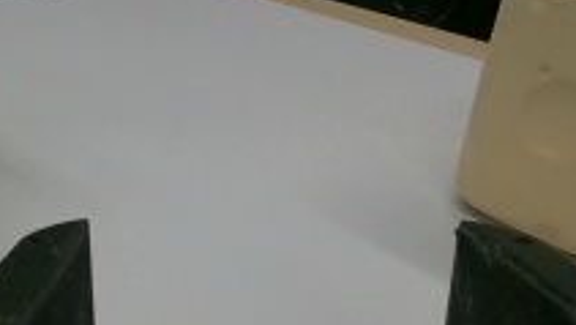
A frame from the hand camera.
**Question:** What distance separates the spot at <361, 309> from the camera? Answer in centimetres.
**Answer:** roughly 24.1 centimetres

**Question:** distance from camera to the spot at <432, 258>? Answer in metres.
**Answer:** roughly 0.275 metres

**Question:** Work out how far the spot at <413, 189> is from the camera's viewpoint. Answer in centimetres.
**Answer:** roughly 32.5 centimetres

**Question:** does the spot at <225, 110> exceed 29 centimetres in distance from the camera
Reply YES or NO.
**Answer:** YES

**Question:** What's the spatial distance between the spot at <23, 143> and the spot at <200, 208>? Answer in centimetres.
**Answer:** roughly 12.6 centimetres

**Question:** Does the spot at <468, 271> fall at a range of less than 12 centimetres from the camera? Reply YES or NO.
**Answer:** YES

